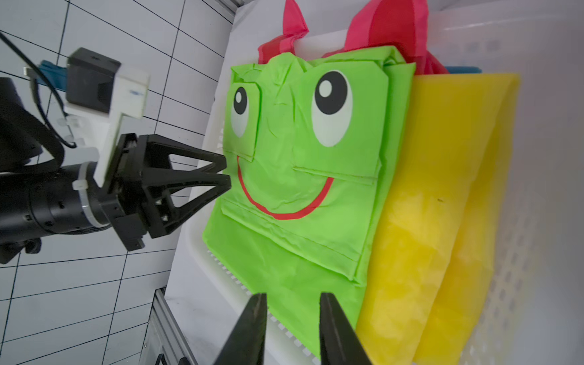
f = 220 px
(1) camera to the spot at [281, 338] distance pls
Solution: 0.204 meters.
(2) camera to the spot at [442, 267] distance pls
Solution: 0.138 meters.
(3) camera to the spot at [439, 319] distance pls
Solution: 0.147 meters.
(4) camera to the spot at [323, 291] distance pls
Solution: 0.180 meters.
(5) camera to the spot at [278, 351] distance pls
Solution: 0.198 meters.
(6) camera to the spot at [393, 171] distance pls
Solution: 0.145 meters.
